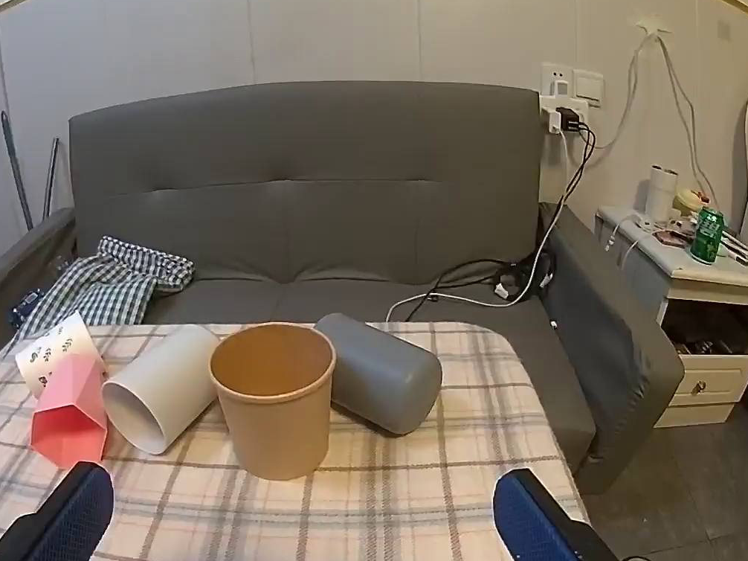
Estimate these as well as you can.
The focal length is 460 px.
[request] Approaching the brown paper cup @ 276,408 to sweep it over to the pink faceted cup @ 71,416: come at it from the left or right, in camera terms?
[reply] right
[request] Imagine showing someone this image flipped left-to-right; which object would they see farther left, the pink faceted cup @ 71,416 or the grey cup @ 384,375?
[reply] the grey cup
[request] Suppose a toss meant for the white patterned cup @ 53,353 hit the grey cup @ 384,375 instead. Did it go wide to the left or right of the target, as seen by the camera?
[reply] right
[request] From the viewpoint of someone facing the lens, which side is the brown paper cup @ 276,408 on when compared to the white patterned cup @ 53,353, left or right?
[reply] left
